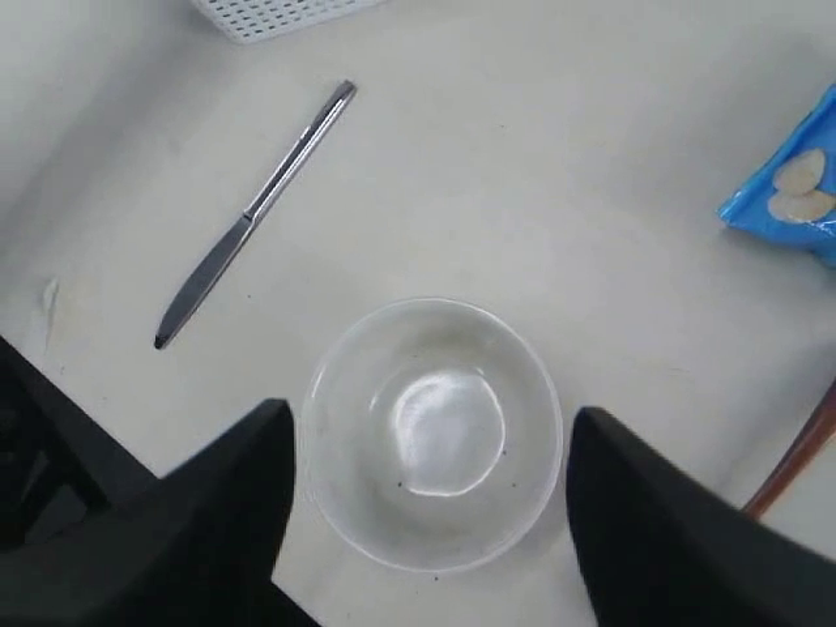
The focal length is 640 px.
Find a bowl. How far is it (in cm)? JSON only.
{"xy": [434, 425], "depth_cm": 34.9}
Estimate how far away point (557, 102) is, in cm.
38.8
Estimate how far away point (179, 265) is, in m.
0.422
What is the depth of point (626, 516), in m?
0.091
